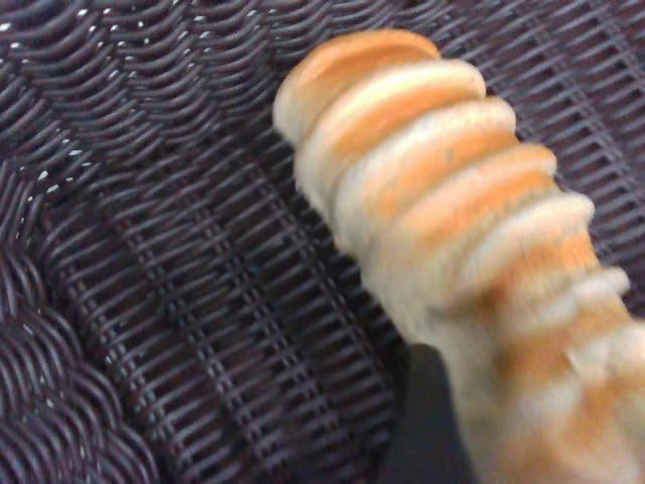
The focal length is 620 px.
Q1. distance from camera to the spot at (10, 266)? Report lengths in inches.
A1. 10.1 inches

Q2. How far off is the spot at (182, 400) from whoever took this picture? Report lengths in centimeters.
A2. 25.6 centimeters

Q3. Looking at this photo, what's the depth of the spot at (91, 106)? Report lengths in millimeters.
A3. 250 millimeters

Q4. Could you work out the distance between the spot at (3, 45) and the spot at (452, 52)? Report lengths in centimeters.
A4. 17.7 centimeters

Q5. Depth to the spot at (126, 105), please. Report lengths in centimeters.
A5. 25.5 centimeters

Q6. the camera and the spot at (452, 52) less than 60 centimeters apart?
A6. Yes

